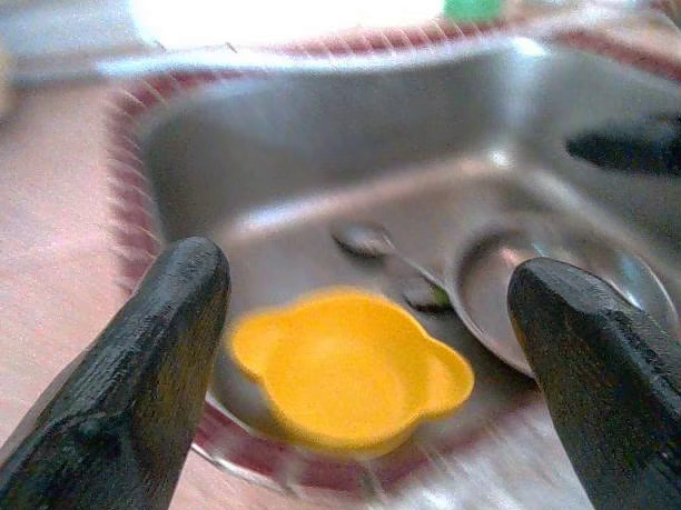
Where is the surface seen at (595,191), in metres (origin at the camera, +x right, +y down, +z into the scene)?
(0.257, -0.064, 0.449)

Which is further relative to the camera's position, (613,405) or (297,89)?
(297,89)

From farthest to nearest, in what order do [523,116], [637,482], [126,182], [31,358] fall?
[523,116], [126,182], [31,358], [637,482]

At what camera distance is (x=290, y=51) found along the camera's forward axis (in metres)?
0.390

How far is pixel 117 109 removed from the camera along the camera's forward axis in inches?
12.10

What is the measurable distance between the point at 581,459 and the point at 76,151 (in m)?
0.291

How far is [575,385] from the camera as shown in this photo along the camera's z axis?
7.7 cm

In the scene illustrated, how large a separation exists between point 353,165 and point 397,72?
9.9cm

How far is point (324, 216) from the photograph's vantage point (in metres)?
0.462

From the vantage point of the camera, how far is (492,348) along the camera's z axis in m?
0.313

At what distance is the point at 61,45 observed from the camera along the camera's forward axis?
374 mm

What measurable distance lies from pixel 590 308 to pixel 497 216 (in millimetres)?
419

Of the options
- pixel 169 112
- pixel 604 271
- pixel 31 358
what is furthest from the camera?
pixel 604 271

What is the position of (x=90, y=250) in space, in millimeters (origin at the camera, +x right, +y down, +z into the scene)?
(-113, -2, 204)

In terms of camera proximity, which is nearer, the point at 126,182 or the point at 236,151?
the point at 126,182

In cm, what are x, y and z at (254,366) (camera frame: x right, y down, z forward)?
(-5.3, 6.9, 27.6)

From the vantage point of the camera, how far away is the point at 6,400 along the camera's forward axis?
0.150m

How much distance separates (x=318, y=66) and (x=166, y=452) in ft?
1.203

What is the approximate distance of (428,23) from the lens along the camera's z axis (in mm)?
455

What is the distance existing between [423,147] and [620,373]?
448 mm

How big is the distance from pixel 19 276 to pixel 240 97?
233 millimetres

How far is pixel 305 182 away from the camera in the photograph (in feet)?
1.478

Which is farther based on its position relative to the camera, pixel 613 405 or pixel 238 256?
pixel 238 256
